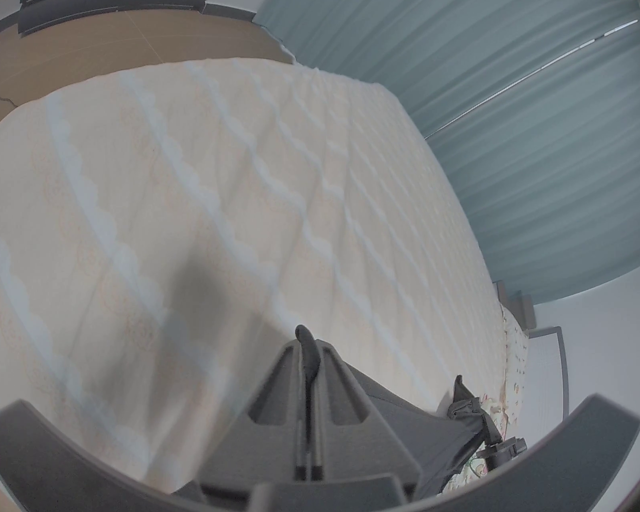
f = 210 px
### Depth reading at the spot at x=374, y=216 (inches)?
12.3 in

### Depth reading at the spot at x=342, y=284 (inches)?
8.9 in

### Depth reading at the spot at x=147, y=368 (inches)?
3.8 in

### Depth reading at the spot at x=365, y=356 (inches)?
8.7 in

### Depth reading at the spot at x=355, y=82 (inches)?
20.1 in

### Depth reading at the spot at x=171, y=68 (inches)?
5.4 in

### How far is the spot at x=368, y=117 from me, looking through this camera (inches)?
17.7 in

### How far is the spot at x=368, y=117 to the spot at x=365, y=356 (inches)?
20.3 in

